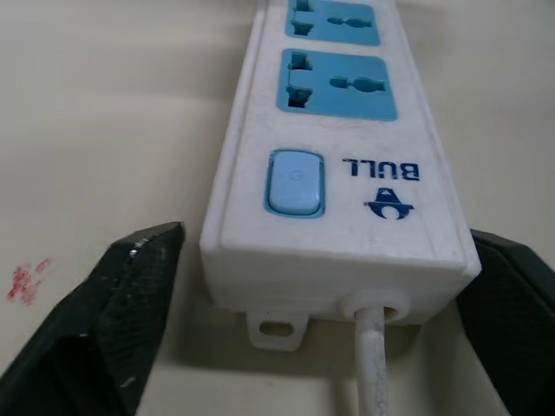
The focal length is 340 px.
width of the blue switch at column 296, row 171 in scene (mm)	13
